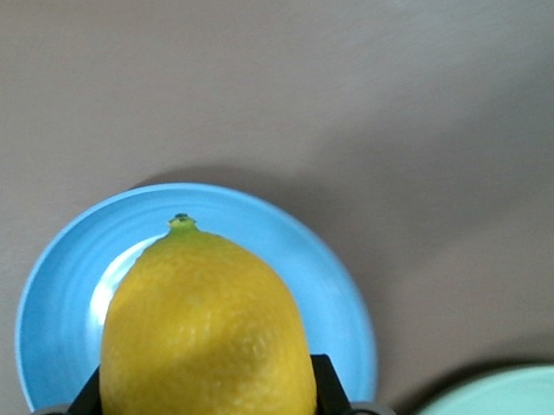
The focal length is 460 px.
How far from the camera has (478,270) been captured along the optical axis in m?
0.25

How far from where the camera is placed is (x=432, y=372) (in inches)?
10.36

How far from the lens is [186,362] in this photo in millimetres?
109

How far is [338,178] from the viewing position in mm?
247

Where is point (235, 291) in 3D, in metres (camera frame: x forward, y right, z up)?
(0.120, -0.011, -0.022)

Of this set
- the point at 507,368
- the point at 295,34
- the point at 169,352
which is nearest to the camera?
the point at 169,352

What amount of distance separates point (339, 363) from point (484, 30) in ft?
0.61

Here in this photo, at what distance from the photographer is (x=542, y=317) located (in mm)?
255

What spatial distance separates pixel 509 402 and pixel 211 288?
213 mm

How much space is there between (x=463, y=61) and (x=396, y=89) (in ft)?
0.11

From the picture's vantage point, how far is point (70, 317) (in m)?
0.26

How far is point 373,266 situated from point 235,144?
0.10 m

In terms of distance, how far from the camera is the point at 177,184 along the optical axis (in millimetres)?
229

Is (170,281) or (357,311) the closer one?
(170,281)

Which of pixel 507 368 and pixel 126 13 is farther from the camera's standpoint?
pixel 507 368

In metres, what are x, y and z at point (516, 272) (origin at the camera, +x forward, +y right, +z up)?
(0.252, 0.127, -0.034)

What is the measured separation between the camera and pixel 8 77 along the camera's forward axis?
0.24m

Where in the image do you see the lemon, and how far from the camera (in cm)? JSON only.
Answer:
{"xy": [207, 362], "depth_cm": 11.0}

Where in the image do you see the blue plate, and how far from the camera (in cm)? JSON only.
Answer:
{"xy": [69, 298], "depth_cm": 25.3}
